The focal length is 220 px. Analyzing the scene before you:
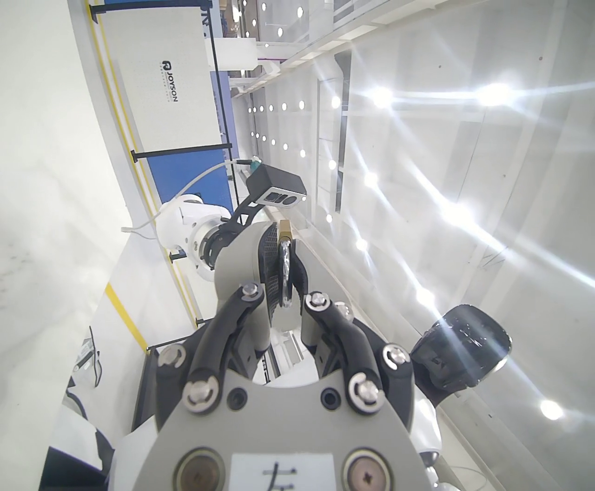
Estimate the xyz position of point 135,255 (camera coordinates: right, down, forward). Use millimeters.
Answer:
(-1642, 94, 2312)

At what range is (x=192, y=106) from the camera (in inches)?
101.98

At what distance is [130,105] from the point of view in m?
2.42

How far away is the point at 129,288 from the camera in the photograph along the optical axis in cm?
202.9

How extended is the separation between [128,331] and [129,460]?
1.84 metres

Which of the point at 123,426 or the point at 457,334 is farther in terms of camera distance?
the point at 123,426

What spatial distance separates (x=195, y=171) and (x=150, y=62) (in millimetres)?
1243

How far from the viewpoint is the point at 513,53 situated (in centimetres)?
206.4

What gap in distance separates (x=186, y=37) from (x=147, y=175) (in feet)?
5.39

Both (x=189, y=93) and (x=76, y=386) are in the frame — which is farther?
(x=189, y=93)

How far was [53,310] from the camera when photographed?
279 millimetres

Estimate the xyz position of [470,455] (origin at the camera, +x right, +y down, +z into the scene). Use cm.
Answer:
(261.9, 303.1, 284.6)

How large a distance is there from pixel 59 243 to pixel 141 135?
3.03 meters

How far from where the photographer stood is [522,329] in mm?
2329

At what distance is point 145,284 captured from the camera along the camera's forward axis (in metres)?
2.41

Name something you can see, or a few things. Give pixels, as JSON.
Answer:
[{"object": "steel shackle", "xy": [285, 274]}]

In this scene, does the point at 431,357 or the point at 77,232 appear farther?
the point at 431,357

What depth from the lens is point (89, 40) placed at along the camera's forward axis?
73.19 inches
